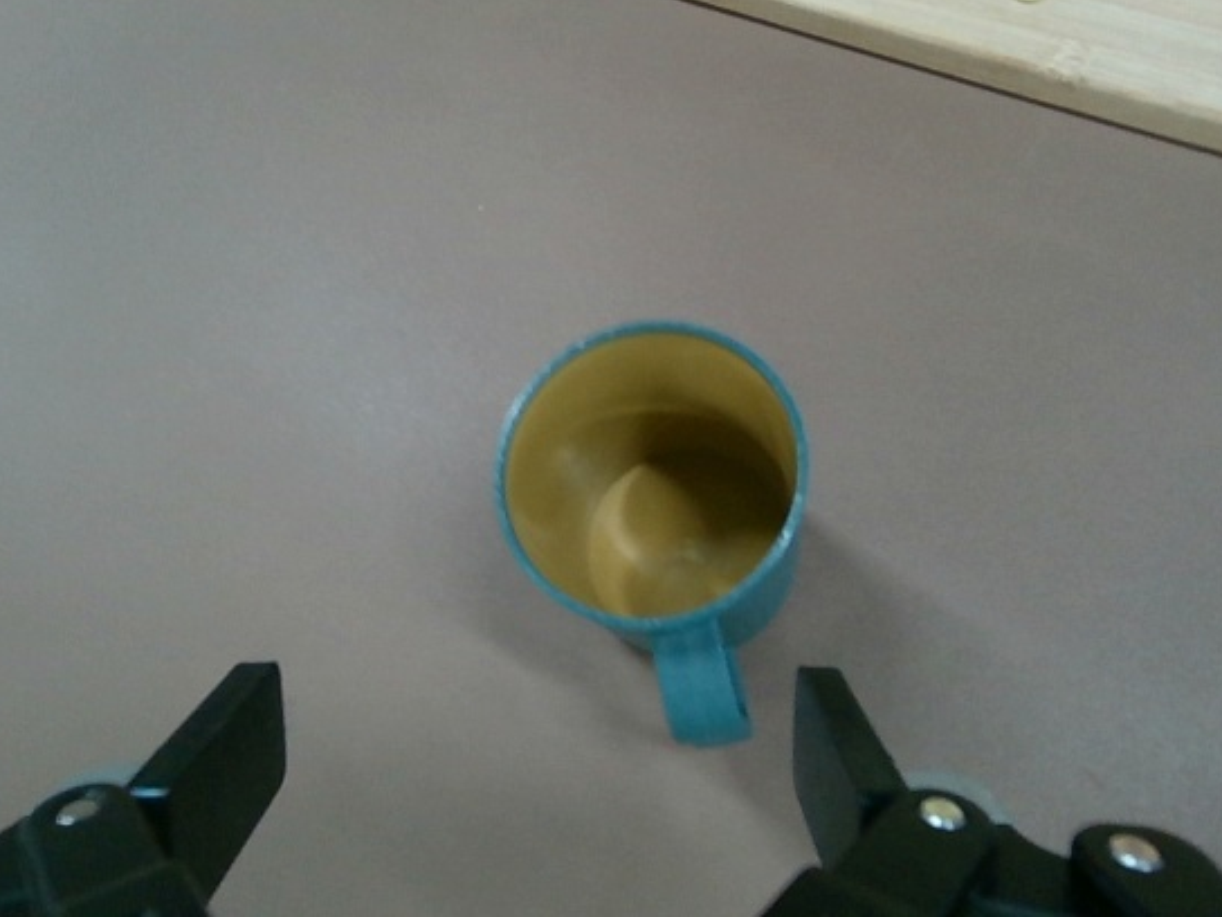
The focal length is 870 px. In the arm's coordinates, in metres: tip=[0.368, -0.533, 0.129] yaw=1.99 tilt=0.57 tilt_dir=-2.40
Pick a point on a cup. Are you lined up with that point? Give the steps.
Cup: pixel (650, 500)
Spot straight below the gripper: (650, 754)
Error right in the image ~ 0.004 m
Error up in the image ~ 0.087 m
Image right, in the arm's axes = (cos(yaw), sin(yaw)) = (cos(1.99), sin(1.99)) = (-0.407, 0.913)
Image up, in the arm's axes = (-sin(yaw), cos(yaw)) = (-0.913, -0.407)
Move = error right * image right + error up * image up = 0.004 * (-0.407, 0.913) + 0.087 * (-0.913, -0.407) = (-0.081, -0.032) m
Target = tip + move = (0.368, -0.533) + (-0.081, -0.032) = (0.287, -0.565) m
Length of the move = sqrt((-0.081)**2 + (-0.032)**2) = 0.087 m
Lined up (within 0.02 m)? 0.087 >= 0.02, so no
